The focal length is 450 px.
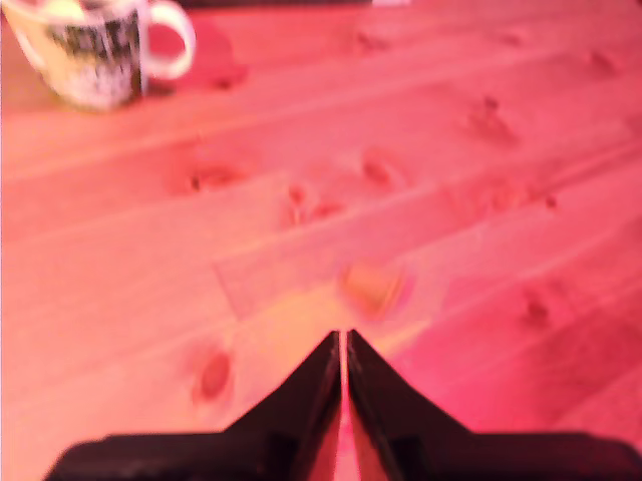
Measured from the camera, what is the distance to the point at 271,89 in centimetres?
36.0

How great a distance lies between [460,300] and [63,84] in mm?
294

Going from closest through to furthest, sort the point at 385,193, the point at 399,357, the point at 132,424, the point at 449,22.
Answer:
1. the point at 132,424
2. the point at 399,357
3. the point at 385,193
4. the point at 449,22

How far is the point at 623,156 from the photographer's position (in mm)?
420

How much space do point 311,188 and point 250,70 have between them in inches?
4.65

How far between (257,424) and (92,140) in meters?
0.28

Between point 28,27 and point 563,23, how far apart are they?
1.685 feet

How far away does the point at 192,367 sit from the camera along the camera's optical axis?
0.25 meters

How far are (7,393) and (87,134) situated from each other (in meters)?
0.17

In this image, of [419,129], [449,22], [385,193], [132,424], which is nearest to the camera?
[132,424]

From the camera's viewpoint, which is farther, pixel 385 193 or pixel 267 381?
pixel 385 193

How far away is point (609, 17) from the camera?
0.53m

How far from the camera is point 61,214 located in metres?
0.27

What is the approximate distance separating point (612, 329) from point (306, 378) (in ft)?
1.03

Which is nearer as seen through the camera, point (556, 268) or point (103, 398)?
point (103, 398)

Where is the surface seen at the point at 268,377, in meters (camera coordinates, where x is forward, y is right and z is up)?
(0.258, -0.032, -0.076)

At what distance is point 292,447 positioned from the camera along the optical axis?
62 mm

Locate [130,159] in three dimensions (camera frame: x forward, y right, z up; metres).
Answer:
(0.302, -0.128, 0.056)

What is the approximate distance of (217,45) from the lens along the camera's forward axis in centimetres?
36.8

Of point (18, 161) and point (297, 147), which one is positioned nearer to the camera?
point (18, 161)

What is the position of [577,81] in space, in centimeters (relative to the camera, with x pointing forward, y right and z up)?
(45.8, 25.5, 16.4)

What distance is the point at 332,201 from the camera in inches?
12.74

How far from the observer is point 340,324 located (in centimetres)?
28.2
